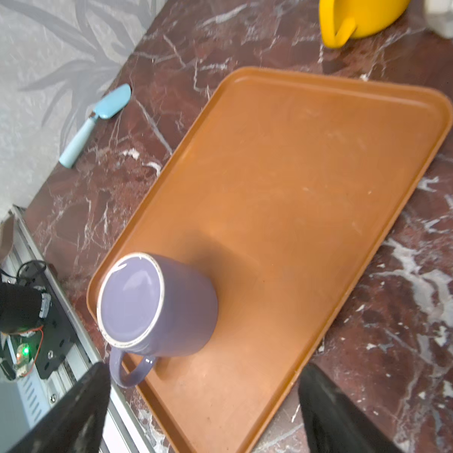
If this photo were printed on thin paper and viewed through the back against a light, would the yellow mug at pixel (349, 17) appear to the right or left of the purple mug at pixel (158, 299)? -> left
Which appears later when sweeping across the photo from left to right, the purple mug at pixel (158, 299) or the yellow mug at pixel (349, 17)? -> the yellow mug
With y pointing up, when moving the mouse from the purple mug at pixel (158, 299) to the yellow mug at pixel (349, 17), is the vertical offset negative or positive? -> positive
